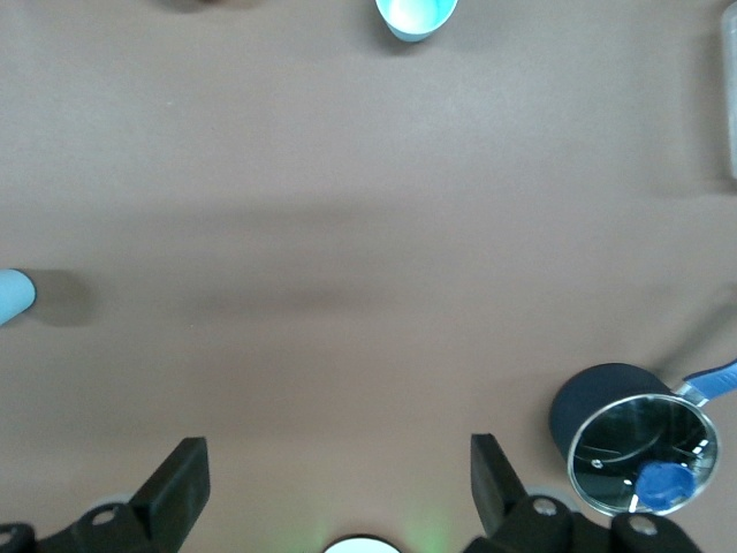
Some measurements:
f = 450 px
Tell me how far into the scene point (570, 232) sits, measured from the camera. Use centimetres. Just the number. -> 53.1
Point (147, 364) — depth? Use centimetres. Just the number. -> 60.7
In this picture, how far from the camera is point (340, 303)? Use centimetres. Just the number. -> 57.0
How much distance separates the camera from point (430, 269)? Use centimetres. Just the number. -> 55.2
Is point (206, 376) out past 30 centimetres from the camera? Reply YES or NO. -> YES
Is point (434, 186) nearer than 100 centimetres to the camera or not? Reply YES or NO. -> YES
